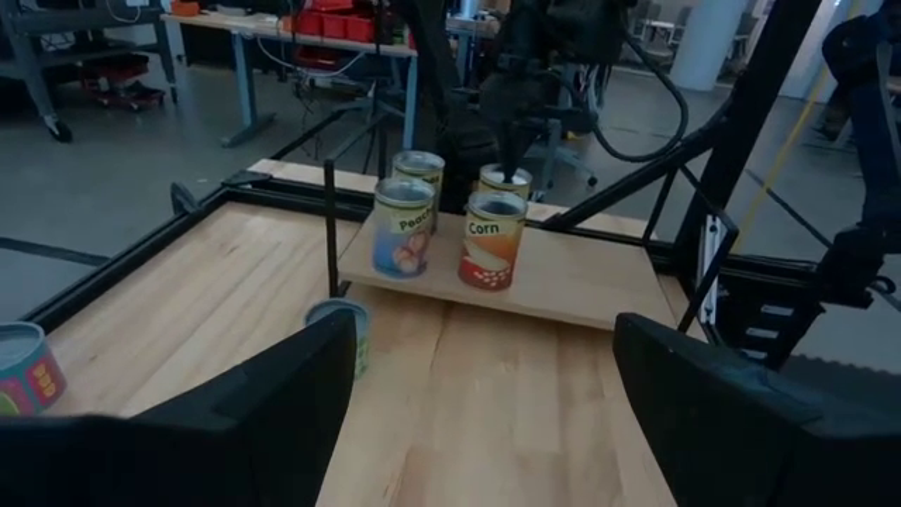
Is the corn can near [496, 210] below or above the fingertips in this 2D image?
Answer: above
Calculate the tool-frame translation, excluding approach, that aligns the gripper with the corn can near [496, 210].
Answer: 0.035 m to the right / 0.066 m down
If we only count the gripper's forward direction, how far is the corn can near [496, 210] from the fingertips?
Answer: approximately 0.390 m
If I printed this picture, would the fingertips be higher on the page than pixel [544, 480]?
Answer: yes
